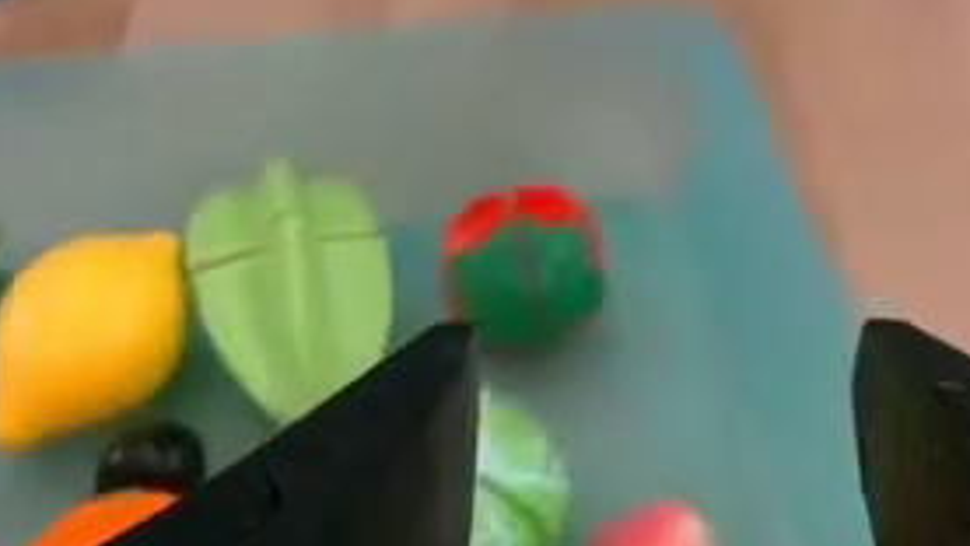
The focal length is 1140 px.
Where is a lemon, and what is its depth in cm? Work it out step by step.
Position in the image: (92, 316)
Opposite edges: (80, 236), (80, 428)
Apparent size = 428 - 236 = 192 px
Real size ≈ 4.7 cm
Distance from the camera = focal length * real size / apparent size = 1140 * 4.7 / 192 = 27.9 cm
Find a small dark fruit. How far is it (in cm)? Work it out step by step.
Position in the image: (152, 456)
Opposite edges: (103, 455), (205, 459)
Apparent size = sqrt((205 - 103)^2 + (459 - 455)^2) = 102 px
Real size ≈ 2.2 cm
Distance from the camera = focal length * real size / apparent size = 1140 * 2.2 / 102 = 24.6 cm
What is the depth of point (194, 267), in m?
0.284
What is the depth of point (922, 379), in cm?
9.0
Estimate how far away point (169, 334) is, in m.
0.275
